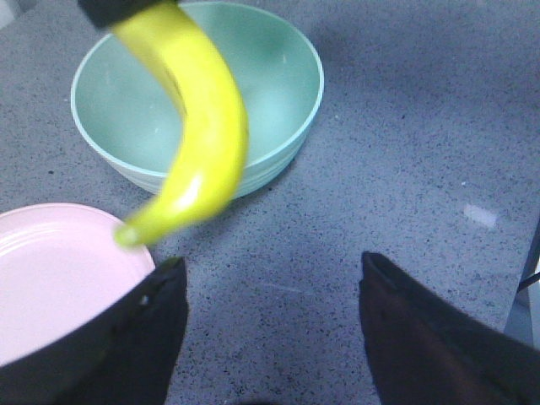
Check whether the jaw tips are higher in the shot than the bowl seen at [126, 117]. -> no
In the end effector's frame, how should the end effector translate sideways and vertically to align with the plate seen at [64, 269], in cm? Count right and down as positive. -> (-16.1, 10.7)
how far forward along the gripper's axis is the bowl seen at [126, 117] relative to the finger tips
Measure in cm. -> 27.6
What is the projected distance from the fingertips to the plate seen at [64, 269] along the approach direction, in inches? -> 7.6
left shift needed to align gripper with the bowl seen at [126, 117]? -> yes
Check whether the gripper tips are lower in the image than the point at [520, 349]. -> no
